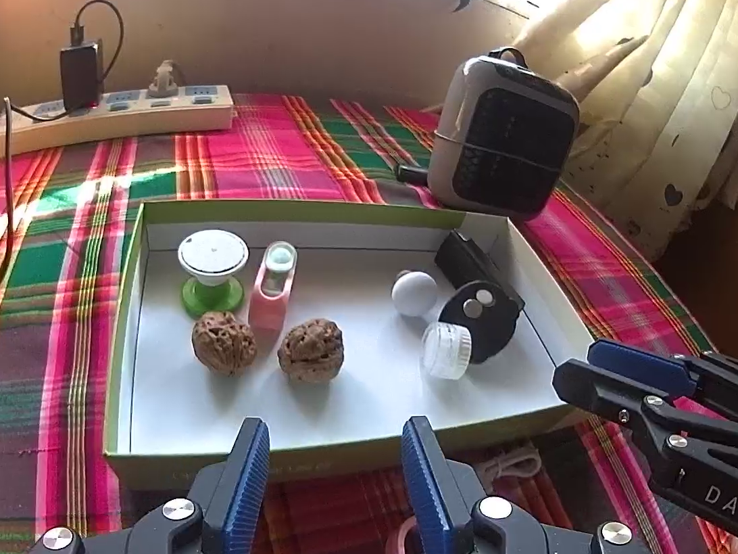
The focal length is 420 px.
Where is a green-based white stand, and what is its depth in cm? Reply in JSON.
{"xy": [213, 272], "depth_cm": 18.3}
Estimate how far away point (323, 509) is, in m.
0.155
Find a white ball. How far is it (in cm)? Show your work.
Location: (413, 293)
Endpoints: (411, 317), (418, 270)
Span in the image = sqrt((418 - 411)^2 + (317 - 270)^2) = 48 px
Actual span: about 2.6 cm
Depth = focal length * actual span / span in the image = 420 * 2.6 / 48 = 22.8 cm
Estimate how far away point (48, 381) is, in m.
0.163
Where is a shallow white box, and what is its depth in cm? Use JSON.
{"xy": [328, 425], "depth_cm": 18.0}
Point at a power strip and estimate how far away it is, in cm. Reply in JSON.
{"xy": [111, 120], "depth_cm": 31.2}
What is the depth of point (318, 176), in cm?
33.0
